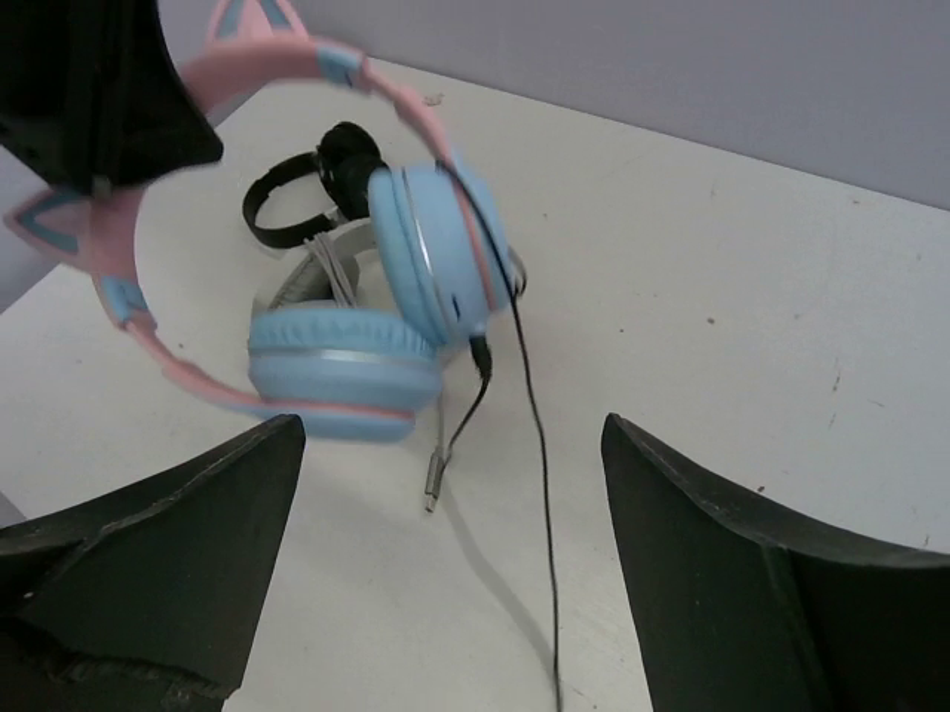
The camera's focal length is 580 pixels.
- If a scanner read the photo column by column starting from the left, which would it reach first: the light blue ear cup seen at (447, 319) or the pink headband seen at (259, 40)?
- the pink headband
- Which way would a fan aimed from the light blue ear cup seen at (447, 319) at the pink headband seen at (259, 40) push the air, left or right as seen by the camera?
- left
